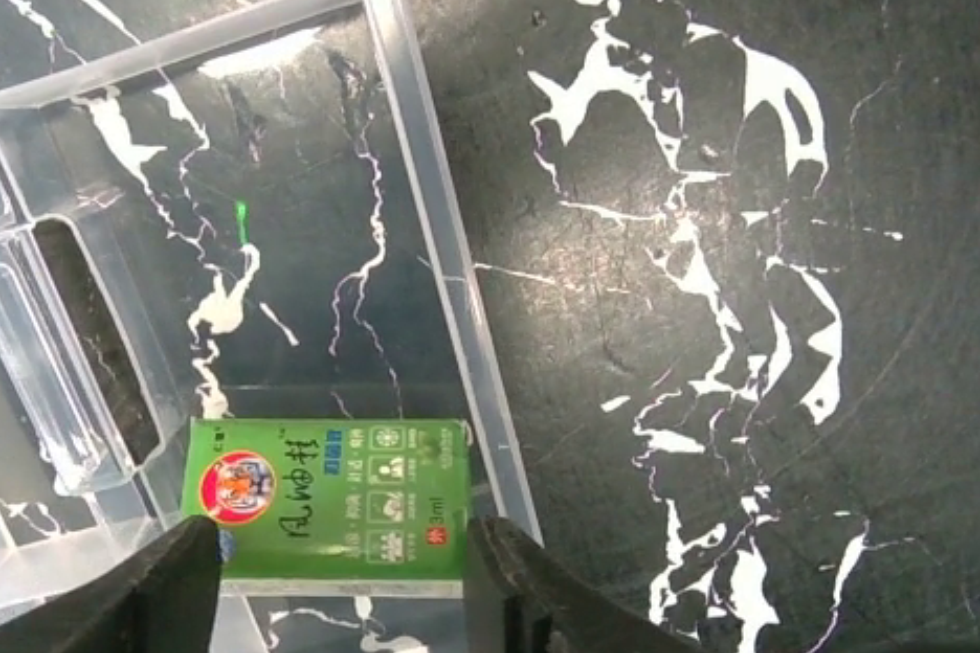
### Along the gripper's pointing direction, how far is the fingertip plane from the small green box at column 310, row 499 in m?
approximately 0.006 metres

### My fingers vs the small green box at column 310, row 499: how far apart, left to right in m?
0.005 metres to the left

